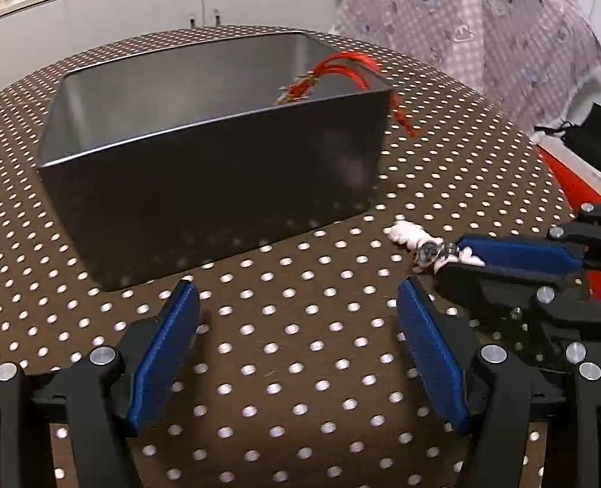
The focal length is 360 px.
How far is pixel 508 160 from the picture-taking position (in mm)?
223

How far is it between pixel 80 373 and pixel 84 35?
97.1 centimetres

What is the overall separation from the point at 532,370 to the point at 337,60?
0.156 meters

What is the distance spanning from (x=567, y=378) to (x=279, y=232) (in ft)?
0.417

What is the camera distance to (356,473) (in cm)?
9.9

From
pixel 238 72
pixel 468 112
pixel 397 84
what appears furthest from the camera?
pixel 397 84

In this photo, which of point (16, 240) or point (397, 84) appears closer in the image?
point (16, 240)

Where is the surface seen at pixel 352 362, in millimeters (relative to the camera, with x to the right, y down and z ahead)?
(19, 44, 127)

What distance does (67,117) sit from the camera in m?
0.137

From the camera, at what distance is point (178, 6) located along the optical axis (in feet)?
2.433

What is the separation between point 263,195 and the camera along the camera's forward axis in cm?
13.9

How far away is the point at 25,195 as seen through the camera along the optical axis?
0.172 m

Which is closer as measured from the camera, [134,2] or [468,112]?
[468,112]

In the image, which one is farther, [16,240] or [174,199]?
[16,240]

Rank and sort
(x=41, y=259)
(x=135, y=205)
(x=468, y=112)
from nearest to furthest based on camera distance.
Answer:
(x=135, y=205) → (x=41, y=259) → (x=468, y=112)

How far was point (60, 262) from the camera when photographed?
0.145 meters

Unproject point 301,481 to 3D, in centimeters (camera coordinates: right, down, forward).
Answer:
(0.0, 7.7, 9.7)

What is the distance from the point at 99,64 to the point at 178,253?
0.107 m

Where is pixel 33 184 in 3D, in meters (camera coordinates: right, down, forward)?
(-0.169, -0.031, 0.179)

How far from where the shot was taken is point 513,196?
19.6 centimetres

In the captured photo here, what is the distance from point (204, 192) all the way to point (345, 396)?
8.8cm

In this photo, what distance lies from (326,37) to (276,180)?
0.333 metres

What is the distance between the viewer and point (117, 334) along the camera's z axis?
0.125 meters
